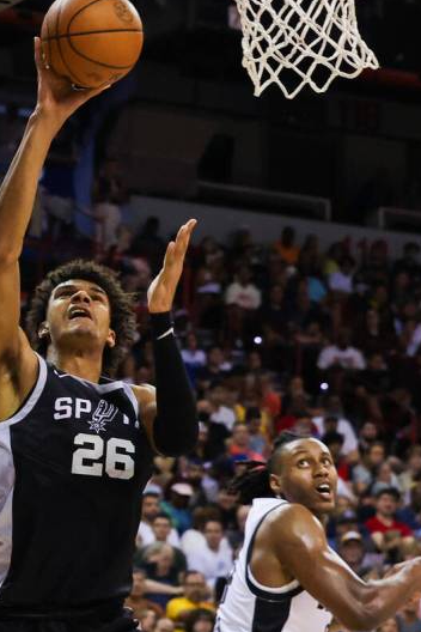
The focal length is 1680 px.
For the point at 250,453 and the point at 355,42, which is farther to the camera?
the point at 250,453

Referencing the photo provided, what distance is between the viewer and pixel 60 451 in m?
4.62

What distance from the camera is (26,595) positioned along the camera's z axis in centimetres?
456

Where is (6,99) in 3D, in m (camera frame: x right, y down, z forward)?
(-2.51, -2.65, 20.55)

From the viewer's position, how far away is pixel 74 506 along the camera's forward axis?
459 centimetres

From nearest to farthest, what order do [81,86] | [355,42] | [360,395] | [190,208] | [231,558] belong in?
1. [81,86]
2. [355,42]
3. [231,558]
4. [360,395]
5. [190,208]

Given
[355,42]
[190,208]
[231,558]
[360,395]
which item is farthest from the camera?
[190,208]

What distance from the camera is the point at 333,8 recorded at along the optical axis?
615 centimetres

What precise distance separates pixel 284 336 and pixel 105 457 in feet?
41.7

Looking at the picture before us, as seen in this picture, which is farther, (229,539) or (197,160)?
(197,160)

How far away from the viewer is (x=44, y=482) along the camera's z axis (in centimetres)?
458

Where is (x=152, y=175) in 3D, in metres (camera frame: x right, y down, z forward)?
(-0.72, -1.74, 20.77)

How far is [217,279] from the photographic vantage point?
1772cm

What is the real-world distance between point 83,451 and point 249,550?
1.25m

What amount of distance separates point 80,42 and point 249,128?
17.9 meters

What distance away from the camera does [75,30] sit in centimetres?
462

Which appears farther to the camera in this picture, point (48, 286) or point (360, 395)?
point (360, 395)

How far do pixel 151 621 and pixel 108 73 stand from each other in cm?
565

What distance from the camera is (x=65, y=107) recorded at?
4.60m

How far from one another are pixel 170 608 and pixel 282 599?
4988 millimetres

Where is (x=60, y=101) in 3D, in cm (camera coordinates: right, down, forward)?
(-41, -59, 461)

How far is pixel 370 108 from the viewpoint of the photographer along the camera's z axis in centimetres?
2288

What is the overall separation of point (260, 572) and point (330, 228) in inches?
596
